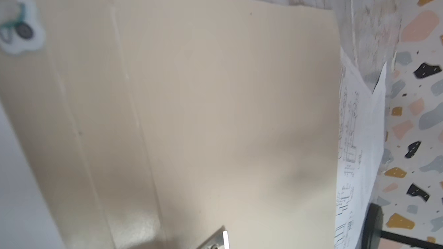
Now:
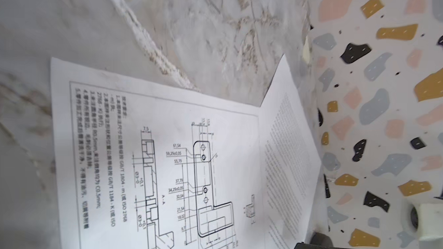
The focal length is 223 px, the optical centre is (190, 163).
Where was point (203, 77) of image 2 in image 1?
[360, 65]
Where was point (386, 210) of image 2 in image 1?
[425, 200]
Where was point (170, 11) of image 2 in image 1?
[360, 23]
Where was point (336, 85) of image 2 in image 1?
[404, 94]
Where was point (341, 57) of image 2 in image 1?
[414, 73]
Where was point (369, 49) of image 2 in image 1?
[440, 70]
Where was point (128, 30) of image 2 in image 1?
[351, 31]
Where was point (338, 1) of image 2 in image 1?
[421, 28]
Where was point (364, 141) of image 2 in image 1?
[419, 142]
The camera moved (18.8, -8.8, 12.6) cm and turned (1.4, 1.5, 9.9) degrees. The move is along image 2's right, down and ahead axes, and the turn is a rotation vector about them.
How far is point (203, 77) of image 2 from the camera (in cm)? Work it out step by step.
In image 1: (360, 65)
Lens distortion: small, but non-square pixels can throw off triangulation
Depth by eye ≈ 18.4 cm
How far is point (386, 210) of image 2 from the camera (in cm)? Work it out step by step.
In image 1: (425, 200)
Lens distortion: small
Corrected for the turn = (425, 200) rotated by (-1.4, -1.5, -9.9) degrees = (417, 165)
Parallax in y = 165 − 210 = -45 px
Pixels from centre = 165 − 163 = 2 px
Depth = (focal length × move down − pixels from centre × move ahead) ÷ parallax = (223 × (-8.8) − 2 × 12.6) ÷ (-45) = (-1962.4 − 25.2) ÷ (-45) = -1987.6 ÷ (-45) = 44.2 cm
